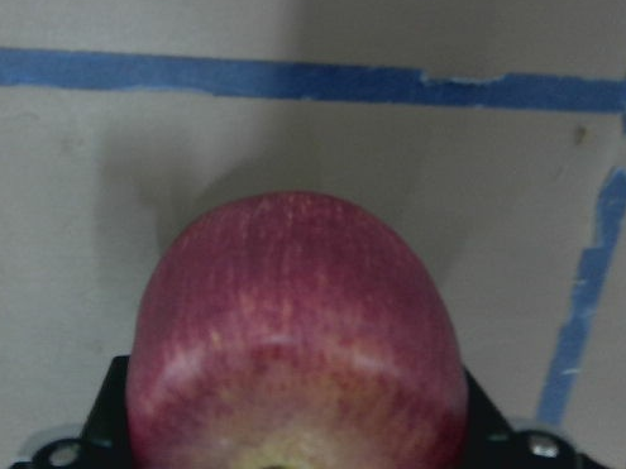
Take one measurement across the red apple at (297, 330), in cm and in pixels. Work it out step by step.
True span ~ 6.9 cm
Edge pixels: (137, 330), (453, 330)
Span in the image = 453 - 137 = 316 px
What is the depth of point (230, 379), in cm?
11.0
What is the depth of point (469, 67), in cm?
15.7
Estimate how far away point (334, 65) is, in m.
0.155
